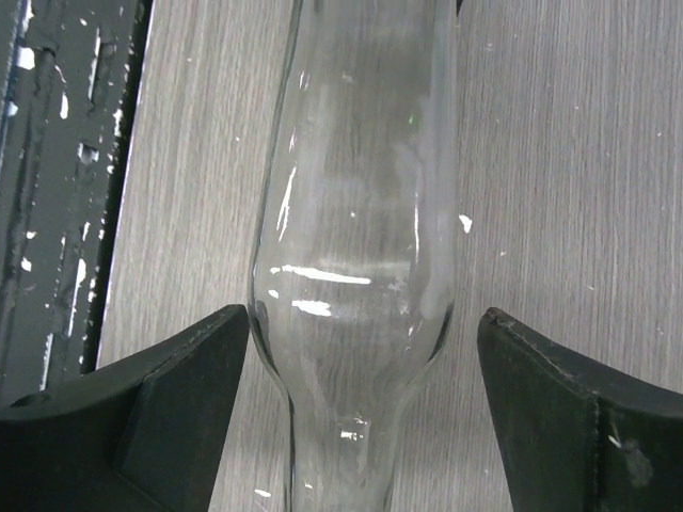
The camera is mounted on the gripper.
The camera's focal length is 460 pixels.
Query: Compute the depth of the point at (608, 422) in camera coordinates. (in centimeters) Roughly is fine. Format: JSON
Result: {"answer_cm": 7}
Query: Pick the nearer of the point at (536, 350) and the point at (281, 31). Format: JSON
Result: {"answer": "point at (536, 350)"}
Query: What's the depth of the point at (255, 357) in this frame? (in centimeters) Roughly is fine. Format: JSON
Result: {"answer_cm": 25}
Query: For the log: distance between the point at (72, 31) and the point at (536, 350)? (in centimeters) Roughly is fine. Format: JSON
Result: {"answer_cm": 29}
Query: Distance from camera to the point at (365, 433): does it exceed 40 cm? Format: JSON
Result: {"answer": false}
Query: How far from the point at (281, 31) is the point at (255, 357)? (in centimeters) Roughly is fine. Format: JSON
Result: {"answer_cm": 18}
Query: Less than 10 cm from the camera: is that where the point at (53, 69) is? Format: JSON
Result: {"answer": false}
